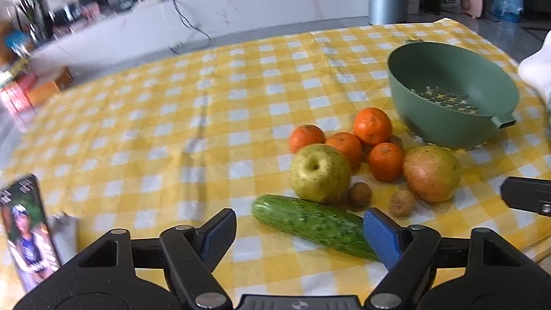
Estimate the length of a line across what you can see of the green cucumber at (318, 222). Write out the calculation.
Real span: about 3.7 cm
Edge pixels: (312, 241), (324, 205)
Span in the image = sqrt((324 - 312)^2 + (241 - 205)^2) = 38 px
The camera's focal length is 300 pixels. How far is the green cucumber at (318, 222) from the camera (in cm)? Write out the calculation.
Distance = focal length * real span / span in the image = 300 * 3.7 / 38 = 29.2 cm
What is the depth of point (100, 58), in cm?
158.9
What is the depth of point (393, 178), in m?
0.332
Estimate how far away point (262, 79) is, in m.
0.527
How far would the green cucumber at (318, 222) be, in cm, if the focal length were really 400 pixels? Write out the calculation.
Distance = focal length * real span / span in the image = 400 * 3.7 / 38 = 38.9 cm
